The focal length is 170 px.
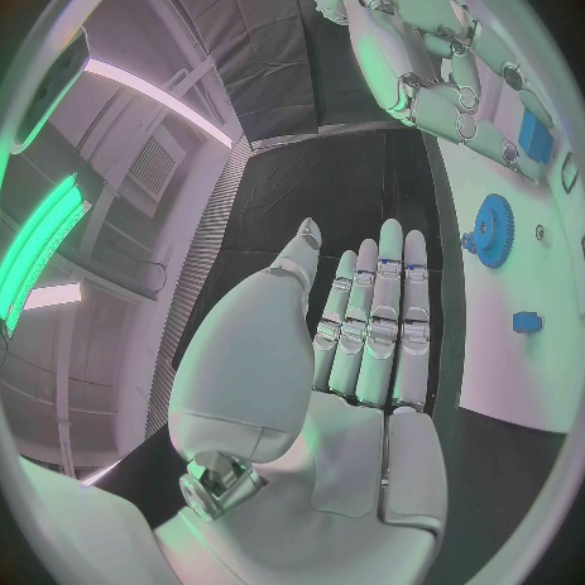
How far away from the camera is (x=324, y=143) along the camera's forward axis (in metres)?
1.018

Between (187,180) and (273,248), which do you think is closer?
(273,248)

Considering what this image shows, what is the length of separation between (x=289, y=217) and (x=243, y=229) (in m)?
0.379

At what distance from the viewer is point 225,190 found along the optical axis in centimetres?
150.6

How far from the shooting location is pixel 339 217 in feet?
2.666

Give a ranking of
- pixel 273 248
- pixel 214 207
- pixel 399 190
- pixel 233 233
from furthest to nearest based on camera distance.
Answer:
pixel 214 207, pixel 233 233, pixel 273 248, pixel 399 190

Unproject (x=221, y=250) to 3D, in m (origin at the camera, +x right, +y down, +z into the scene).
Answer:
(-0.534, -0.252, 1.223)

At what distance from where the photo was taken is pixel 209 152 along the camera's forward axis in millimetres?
1942

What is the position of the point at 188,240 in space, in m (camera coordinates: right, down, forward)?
(-1.094, -0.438, 1.599)

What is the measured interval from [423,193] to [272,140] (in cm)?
126.9

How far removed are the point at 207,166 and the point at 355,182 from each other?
77.87 inches

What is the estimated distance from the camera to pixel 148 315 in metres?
1.507

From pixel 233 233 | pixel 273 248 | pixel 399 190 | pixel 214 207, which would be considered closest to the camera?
pixel 399 190

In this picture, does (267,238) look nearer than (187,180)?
Yes

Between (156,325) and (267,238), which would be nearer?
(267,238)

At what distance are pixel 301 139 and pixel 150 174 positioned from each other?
184.7 cm

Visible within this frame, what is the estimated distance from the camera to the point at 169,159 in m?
1.656

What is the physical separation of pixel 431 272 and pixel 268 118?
1353 millimetres

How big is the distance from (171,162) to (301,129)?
1.789 meters

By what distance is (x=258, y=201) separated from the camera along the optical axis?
1.147m

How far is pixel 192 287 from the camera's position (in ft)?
4.387

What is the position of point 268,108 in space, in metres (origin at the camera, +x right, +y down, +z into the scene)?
(-0.180, -1.097, 0.996)

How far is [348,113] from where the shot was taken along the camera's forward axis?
0.966m
